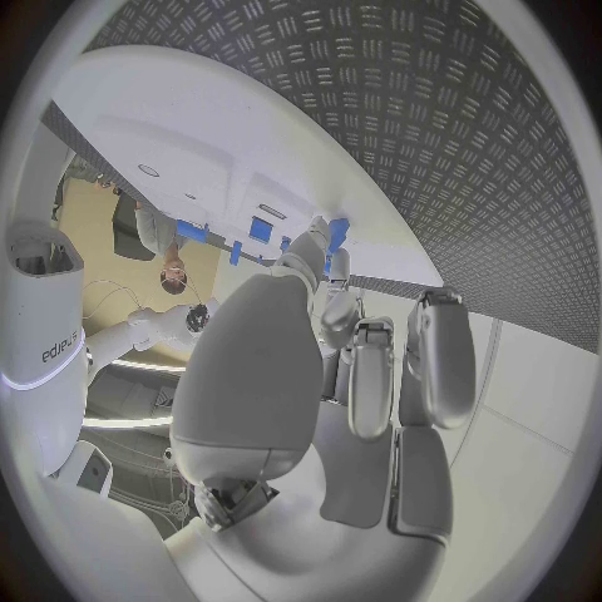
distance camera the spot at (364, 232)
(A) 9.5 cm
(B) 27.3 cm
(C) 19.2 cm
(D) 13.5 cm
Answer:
D
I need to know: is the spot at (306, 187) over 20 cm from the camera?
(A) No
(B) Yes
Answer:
A
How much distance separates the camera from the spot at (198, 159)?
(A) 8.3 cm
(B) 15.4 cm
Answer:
A
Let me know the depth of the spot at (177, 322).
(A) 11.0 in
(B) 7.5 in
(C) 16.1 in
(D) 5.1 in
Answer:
C
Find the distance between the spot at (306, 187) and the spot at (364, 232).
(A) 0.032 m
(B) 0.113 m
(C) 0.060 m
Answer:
C
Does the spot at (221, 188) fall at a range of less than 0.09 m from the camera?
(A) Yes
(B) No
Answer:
B
